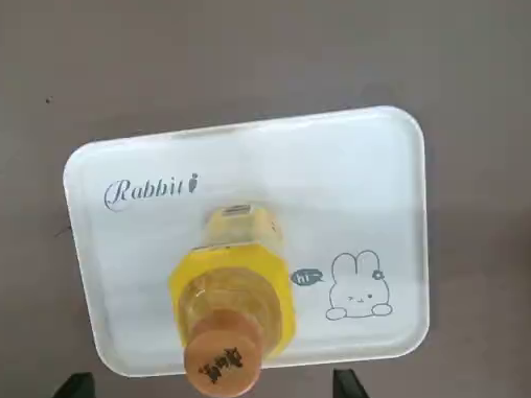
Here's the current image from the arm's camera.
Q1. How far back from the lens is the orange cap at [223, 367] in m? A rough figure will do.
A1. 0.15

